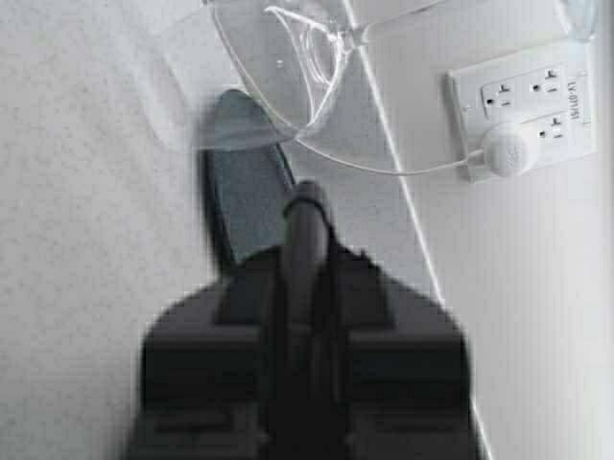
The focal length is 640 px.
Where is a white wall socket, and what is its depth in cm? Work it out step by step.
Position in the image: (535, 88)
Opposite edges: (459, 124), (590, 95)
Apparent span = √((590 - 459)² + (124 - 95)²) = 134 px
Real span ≈ 10.9 cm
Distance = focal length · real span / apparent span = 640 · 10.9 / 134 = 52.1 cm
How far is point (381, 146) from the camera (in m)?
0.574
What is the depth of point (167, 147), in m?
0.353
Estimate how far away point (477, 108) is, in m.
0.550
